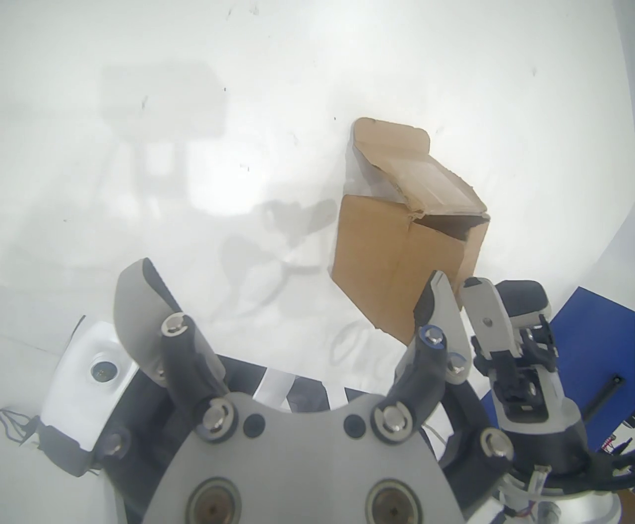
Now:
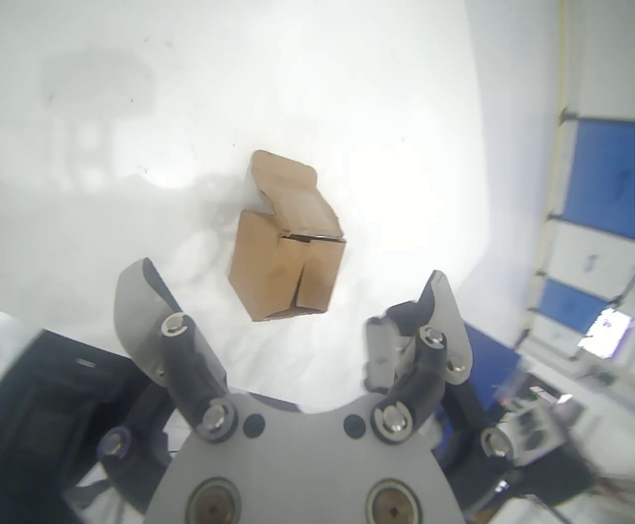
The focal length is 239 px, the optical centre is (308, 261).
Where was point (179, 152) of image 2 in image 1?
[276, 139]
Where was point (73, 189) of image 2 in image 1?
[178, 197]
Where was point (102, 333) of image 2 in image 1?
[217, 338]
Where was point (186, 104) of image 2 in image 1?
[279, 80]
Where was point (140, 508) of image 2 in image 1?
on the gripper
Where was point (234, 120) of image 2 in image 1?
[331, 88]
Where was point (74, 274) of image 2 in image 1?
[188, 283]
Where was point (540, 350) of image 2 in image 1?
out of view
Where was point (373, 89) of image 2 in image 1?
[488, 18]
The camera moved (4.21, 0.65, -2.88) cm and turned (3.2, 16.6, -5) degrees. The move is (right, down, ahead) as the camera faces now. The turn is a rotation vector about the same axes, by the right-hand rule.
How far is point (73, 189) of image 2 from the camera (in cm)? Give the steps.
In image 1: (178, 197)
Lens distortion: too large to triangulate
Depth by eye ≈ 16.5 cm
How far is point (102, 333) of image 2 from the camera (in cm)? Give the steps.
In image 1: (217, 338)
Lens distortion: too large to triangulate
Depth by eye ≈ 21.5 cm
